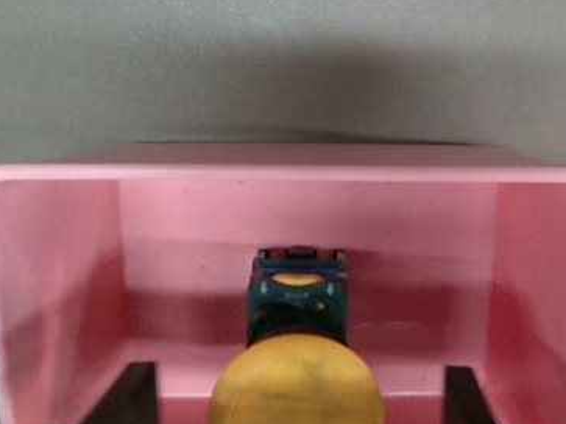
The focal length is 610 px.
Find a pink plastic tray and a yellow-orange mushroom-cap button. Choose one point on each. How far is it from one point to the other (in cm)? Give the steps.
Pink plastic tray: at (554, 261), depth ~ 16.7 cm
Yellow-orange mushroom-cap button: at (298, 421), depth ~ 13.0 cm
Difference in the image plane ~ 7.4 cm
Depth difference = 16.7 - 13.0 = 3.7 cm
Straight-line distance = sqrt(difference in the image plane**2 + depth difference**2) = sqrt(7.4**2 + 3.7**2) = 8.3 cm
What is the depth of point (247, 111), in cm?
19.8
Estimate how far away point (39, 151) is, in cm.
19.8
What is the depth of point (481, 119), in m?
0.202
